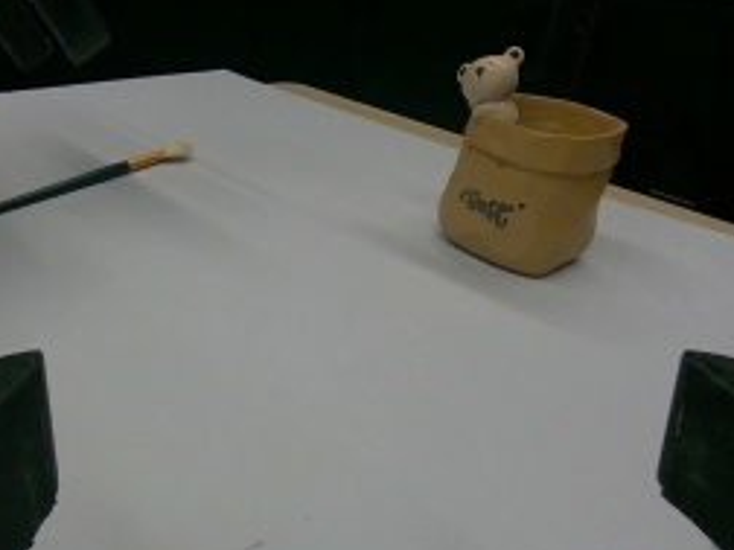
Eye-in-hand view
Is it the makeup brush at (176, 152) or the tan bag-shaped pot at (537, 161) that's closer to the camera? tan bag-shaped pot
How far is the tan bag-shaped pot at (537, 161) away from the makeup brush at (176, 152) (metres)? 0.256
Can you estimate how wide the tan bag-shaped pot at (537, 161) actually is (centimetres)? 7.4
